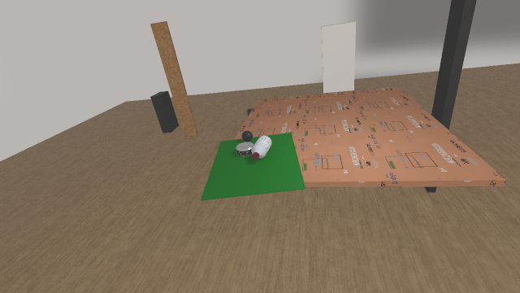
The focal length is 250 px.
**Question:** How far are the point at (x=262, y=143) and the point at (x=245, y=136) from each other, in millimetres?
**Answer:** 174

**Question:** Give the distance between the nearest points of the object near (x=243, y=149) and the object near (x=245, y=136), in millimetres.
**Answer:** 47

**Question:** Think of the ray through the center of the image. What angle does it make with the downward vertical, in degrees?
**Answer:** 64

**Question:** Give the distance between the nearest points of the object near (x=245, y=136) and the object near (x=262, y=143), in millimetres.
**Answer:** 79

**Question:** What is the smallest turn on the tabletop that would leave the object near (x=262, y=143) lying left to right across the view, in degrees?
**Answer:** 72

